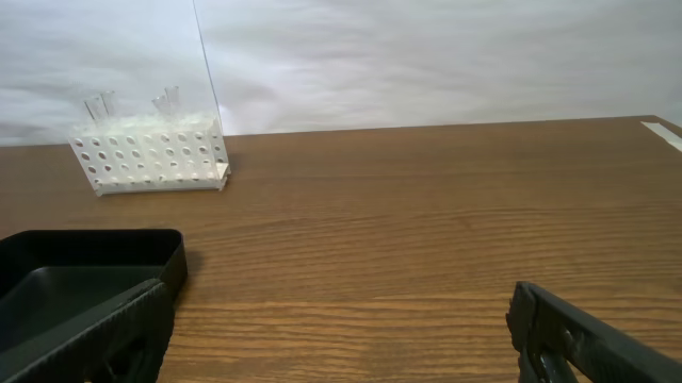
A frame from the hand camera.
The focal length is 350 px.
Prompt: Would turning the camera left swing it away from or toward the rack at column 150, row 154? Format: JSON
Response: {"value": "toward"}

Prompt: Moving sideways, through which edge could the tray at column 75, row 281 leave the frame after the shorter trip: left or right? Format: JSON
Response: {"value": "left"}

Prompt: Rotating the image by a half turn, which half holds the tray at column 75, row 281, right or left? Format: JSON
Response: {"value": "right"}

